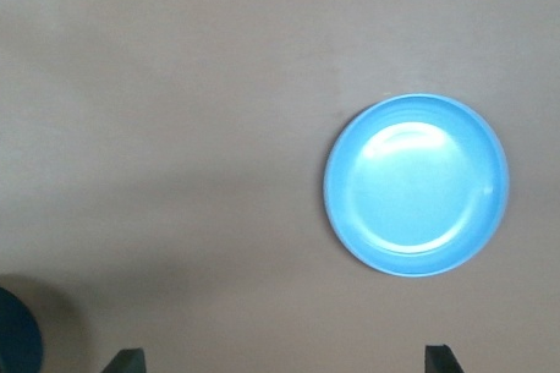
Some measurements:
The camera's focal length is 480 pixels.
Horizontal and vertical move so the jaws point at the plate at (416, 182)? Measure in cm. Reply in plain English.
Answer:
Approximately 12.3cm right and 1.7cm up.
